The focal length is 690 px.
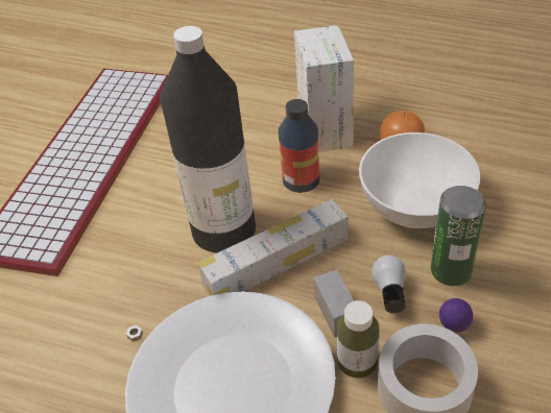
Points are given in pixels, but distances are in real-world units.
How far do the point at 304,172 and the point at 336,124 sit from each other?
0.338 ft

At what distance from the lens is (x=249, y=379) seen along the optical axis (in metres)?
0.788

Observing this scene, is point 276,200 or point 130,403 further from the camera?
point 276,200

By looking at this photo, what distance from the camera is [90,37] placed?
1.318 metres

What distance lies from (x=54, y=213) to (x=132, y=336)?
0.244 metres

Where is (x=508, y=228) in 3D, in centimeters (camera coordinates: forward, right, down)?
(91.5, 31.7, 3.1)

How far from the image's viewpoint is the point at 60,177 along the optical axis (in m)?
1.024

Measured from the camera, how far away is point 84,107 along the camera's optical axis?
1.137 m

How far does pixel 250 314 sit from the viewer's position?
0.837m

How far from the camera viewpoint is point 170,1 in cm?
139.3

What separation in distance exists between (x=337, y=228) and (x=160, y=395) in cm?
29.9

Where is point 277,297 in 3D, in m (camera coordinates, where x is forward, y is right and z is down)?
(0.839, 0.002, 0.110)

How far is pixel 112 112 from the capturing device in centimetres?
112.4

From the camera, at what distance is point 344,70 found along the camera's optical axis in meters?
0.945

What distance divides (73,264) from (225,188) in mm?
244

